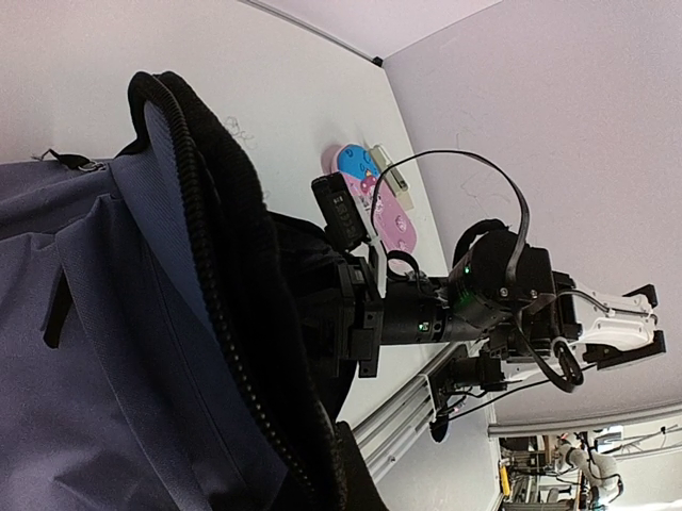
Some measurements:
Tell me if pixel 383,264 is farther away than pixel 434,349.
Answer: no
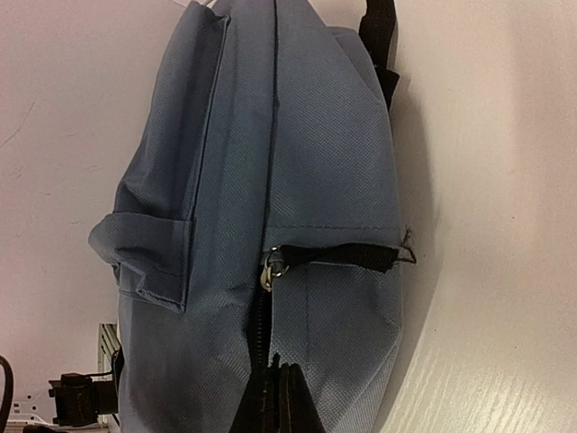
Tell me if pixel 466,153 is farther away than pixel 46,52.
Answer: no
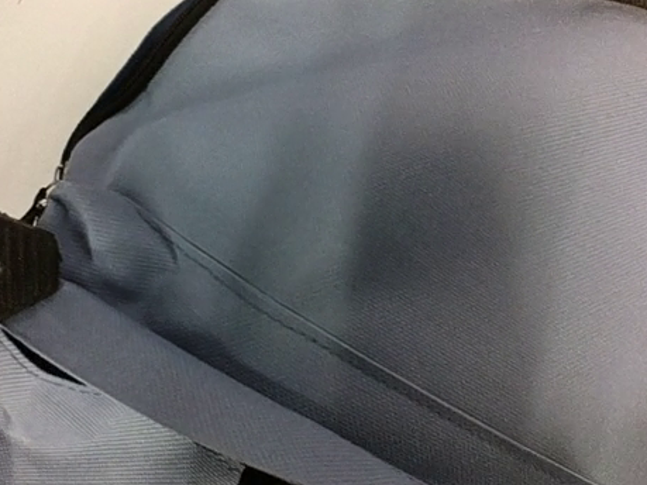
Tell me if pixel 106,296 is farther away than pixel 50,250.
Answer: yes
